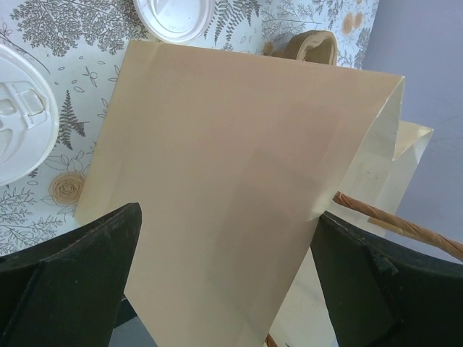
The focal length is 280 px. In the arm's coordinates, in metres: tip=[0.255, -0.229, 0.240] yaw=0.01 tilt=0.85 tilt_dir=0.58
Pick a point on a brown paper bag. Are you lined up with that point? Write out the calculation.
Brown paper bag: pixel (232, 146)
Where the gripper would land, going straight down: (77, 124)
Offset right in the picture ≈ 0.027 m
Offset up in the picture ≈ 0.023 m, after correcting for the viewing angle (in raw pixels, the point is below the landing spot)
Picture right, in the arm's axes = (cos(yaw), sin(yaw)) = (cos(0.01), sin(0.01)) = (1.000, 0.010)
Picture up, in the arm's axes = (-sin(yaw), cos(yaw)) = (-0.010, 1.000)
Move = offset right * picture right + offset up * picture up = 0.027 * (1.000, 0.010) + 0.023 * (-0.010, 1.000) = (0.027, 0.023) m
New position = tip + move = (0.255, -0.229) + (0.027, 0.023) = (0.282, -0.206) m
Length of the move = sqrt(0.027^2 + 0.023^2) = 0.035 m
Lined up (within 0.02 m)? 0.035 >= 0.02, so no
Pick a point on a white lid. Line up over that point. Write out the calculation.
White lid: pixel (176, 21)
Where the gripper would land, going straight down: (77, 124)
Offset right in the picture ≈ 0.119 m
Offset up in the picture ≈ 0.098 m
Picture right, in the arm's axes = (cos(yaw), sin(yaw)) = (cos(0.01), sin(0.01)) = (1.000, 0.010)
Picture up, in the arm's axes = (-sin(yaw), cos(yaw)) = (-0.010, 1.000)
Move = offset right * picture right + offset up * picture up = 0.119 * (1.000, 0.010) + 0.098 * (-0.010, 1.000) = (0.118, 0.099) m
New position = tip + move = (0.255, -0.229) + (0.118, 0.099) = (0.373, -0.130) m
Length of the move = sqrt(0.118^2 + 0.099^2) = 0.154 m
Lined up before moving (within 0.02 m)? 0.154 >= 0.02, so no
